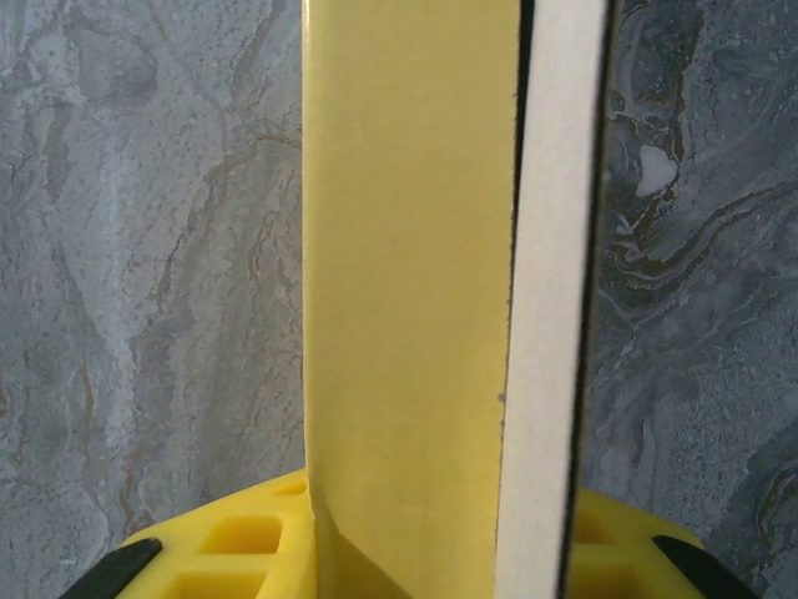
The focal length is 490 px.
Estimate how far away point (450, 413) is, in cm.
6.3
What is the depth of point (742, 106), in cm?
20.9
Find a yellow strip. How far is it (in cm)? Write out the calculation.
Position in the image: (408, 102)
Opposite edges: (304, 297), (507, 300)
Size in pixels = √((507 - 304)² + (300 - 297)²) = 203 px
Actual size ≈ 2.6 cm
Distance from the camera = focal length · actual size / size in pixels = 490 · 2.6 / 203 = 6.3 cm
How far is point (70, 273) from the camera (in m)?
0.18
